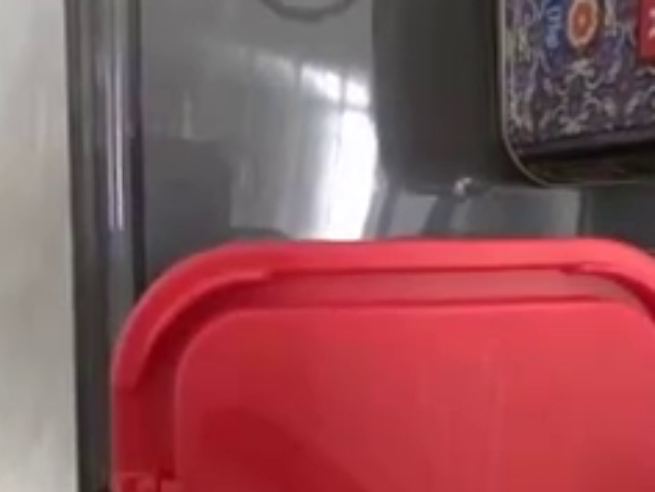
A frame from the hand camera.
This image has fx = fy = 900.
[INFO] farther one between the spot at pixel (334, 126) and the spot at pixel (645, 168): spot at pixel (334, 126)
[INFO] closer to camera (the spot at pixel (470, 421) vs the spot at pixel (6, 401)): spot at pixel (470, 421)
[INFO] the spot at pixel (448, 65) depth (from camera) (centimeters): 16.8
[INFO] real distance the spot at pixel (212, 204) to the spot at pixel (140, 118) (centimeters): 1.9
[INFO] est. distance the spot at pixel (448, 65) to the spot at pixel (6, 401) (centimeters): 9.9
[INFO] direct distance the spot at pixel (645, 168)–the spot at pixel (334, 126) (centimeters): 5.6
[INFO] camera depth of the spot at pixel (212, 204) (centimeters): 15.9
[INFO] distance camera to the spot at pixel (140, 118) (centimeters): 15.6
